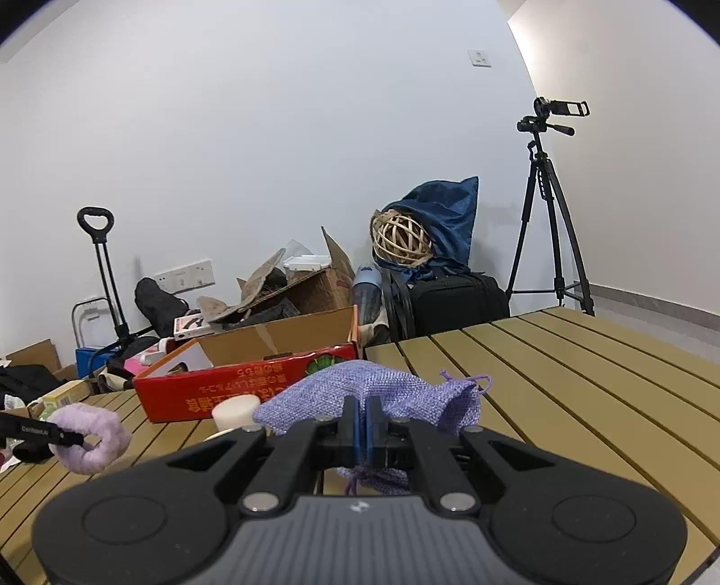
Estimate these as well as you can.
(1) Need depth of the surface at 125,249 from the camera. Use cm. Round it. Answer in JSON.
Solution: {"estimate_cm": 107}
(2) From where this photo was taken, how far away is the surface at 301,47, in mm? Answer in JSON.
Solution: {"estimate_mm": 958}
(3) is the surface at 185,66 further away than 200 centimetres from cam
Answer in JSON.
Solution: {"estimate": false}
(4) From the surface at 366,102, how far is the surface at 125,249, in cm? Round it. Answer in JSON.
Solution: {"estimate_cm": 109}
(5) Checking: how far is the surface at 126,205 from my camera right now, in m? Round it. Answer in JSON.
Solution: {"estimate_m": 1.03}
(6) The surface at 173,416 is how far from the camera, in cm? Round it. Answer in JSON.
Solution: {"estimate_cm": 41}
